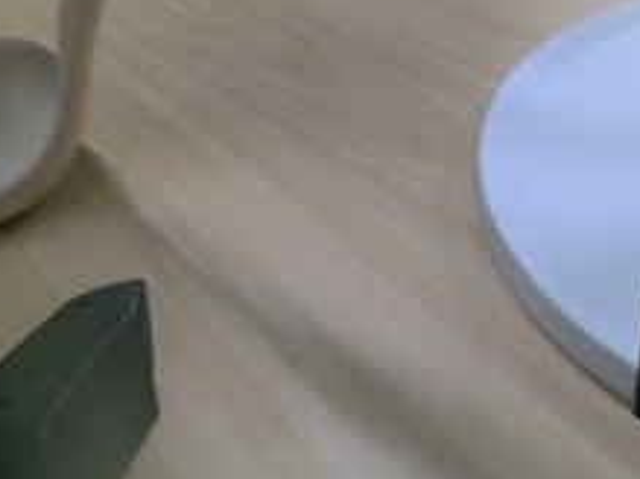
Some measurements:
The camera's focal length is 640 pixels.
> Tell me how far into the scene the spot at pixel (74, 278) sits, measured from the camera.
The camera is 21.1 cm from the spot at pixel (74, 278).
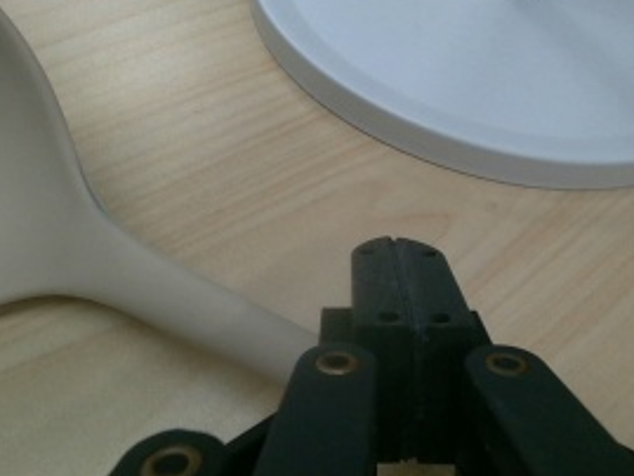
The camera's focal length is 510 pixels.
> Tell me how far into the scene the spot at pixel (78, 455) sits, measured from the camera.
The camera is 10.5 cm from the spot at pixel (78, 455).
